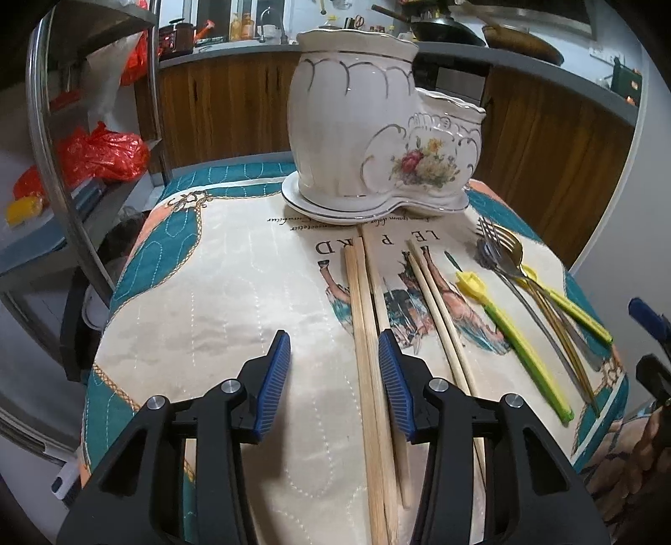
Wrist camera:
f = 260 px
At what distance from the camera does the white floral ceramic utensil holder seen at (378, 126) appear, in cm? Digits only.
13.8
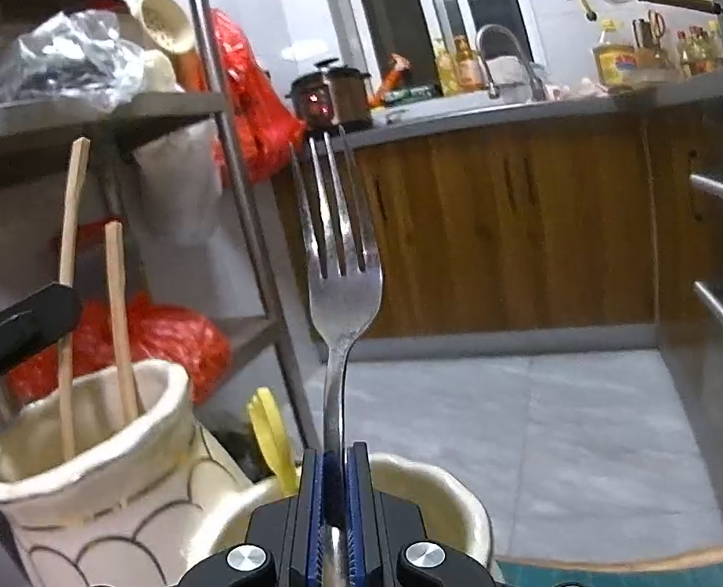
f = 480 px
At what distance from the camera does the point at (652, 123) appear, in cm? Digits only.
106.7
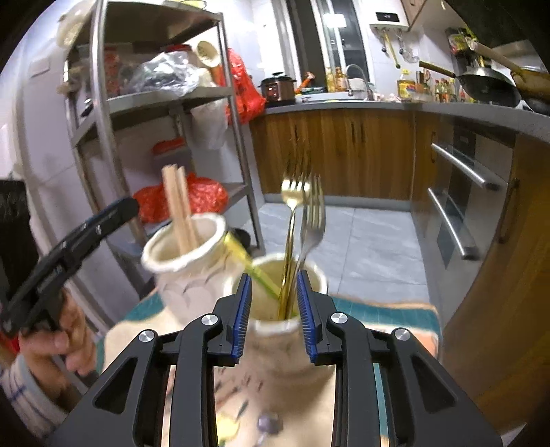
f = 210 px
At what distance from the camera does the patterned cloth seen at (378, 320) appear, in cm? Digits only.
22.4
